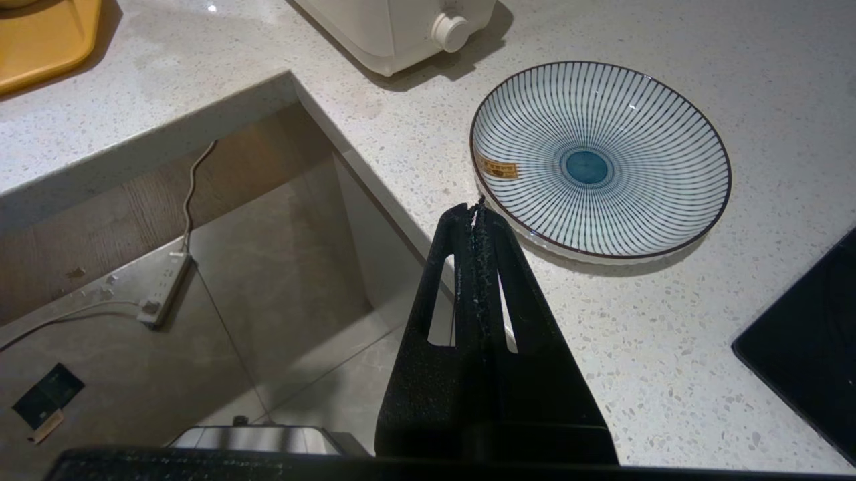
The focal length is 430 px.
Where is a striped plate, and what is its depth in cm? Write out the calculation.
Position in the image: (602, 157)
Opposite edges: (473, 162), (728, 162)
Size in the image = 728 - 473 = 255 px
Real size ~ 18.3 cm
Distance from the camera = focal length * real size / size in the image = 430 * 18.3 / 255 = 30.9 cm
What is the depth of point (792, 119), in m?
0.372
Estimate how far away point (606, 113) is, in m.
0.353
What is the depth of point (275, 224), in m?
1.348
